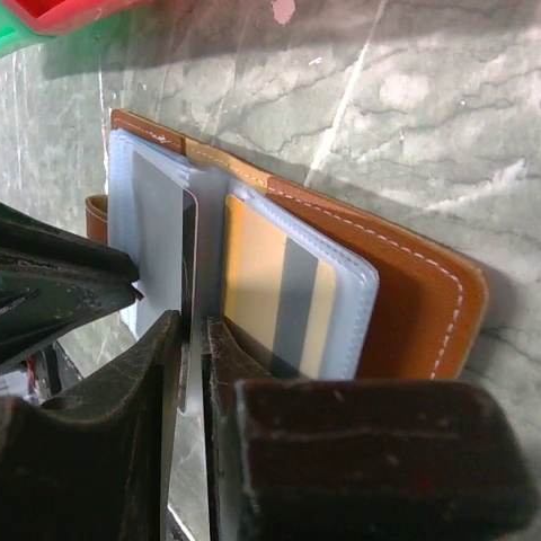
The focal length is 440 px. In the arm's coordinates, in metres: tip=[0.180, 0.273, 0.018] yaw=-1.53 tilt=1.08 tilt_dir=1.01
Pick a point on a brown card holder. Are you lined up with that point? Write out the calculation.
Brown card holder: at (425, 304)
Where the gripper would land, going straight down: (199, 317)
Gap right in the image ≈ 0.071 m
Gap up in the image ≈ 0.031 m
Image right, in the arm's axes = (cos(yaw), sin(yaw)) = (cos(-1.53), sin(-1.53)) = (0.041, -0.999)
Image up, in the arm's axes = (-sin(yaw), cos(yaw)) = (0.999, 0.041)
Move = gap right × image right + gap up × image up = 0.071 × (0.041, -0.999) + 0.031 × (0.999, 0.041) = (0.034, -0.070) m
Goal = tip + move = (0.180, 0.273) + (0.034, -0.070) = (0.214, 0.203) m
Length of the move = √(0.034² + (-0.070)²) = 0.078 m
Lined up (within 0.02 m)? 0.078 ≥ 0.02, so no
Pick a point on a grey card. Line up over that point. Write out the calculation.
Grey card: at (161, 225)
Where the gripper would land, going straight down: (199, 317)
Gap right in the image ≈ -0.024 m
Gap up in the image ≈ 0.027 m
Image right, in the arm's axes = (cos(yaw), sin(yaw)) = (cos(-1.53), sin(-1.53)) = (0.041, -0.999)
Image up, in the arm's axes = (-sin(yaw), cos(yaw)) = (0.999, 0.041)
Move = gap right × image right + gap up × image up = -0.024 × (0.041, -0.999) + 0.027 × (0.999, 0.041) = (0.026, 0.025) m
Goal = tip + move = (0.180, 0.273) + (0.026, 0.025) = (0.206, 0.298) m
Length of the move = √(0.026² + 0.025²) = 0.036 m
Lined up to begin with (within 0.02 m)? 0.036 ≥ 0.02, so no
